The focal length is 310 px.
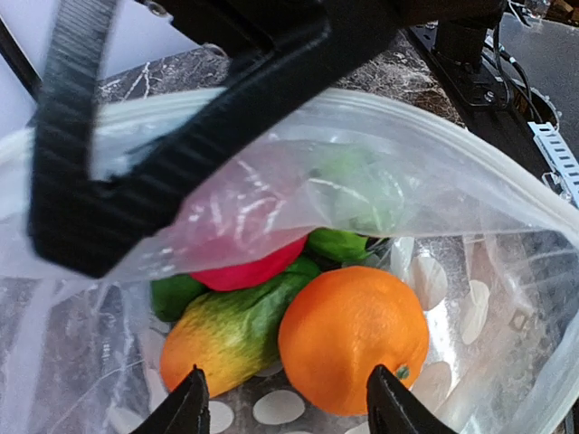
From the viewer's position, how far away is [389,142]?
6.7 centimetres

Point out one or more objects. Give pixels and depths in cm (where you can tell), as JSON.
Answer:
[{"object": "orange ball", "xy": [353, 334], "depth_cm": 11.1}, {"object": "pink-red ball", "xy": [249, 271]}]

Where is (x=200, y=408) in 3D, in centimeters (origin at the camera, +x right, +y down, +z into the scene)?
(-2.5, 5.8, 8.1)

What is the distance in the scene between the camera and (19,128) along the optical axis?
46.7 centimetres

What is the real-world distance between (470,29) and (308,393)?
1.221 feet

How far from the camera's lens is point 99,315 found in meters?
0.230

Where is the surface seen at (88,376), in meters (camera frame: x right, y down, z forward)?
(-0.163, 0.133, 0.202)

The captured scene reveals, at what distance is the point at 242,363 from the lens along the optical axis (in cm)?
15.5

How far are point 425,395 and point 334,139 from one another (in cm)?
18.2

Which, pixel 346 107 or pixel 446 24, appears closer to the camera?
pixel 346 107

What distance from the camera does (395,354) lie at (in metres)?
0.107

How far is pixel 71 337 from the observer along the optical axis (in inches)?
8.75

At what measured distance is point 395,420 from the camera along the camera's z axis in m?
0.065

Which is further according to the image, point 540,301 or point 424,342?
point 540,301

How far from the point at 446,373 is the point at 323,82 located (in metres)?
0.199

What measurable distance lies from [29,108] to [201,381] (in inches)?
28.69

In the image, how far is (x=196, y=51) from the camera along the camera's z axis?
17.15 inches

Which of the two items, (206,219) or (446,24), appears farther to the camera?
(446,24)
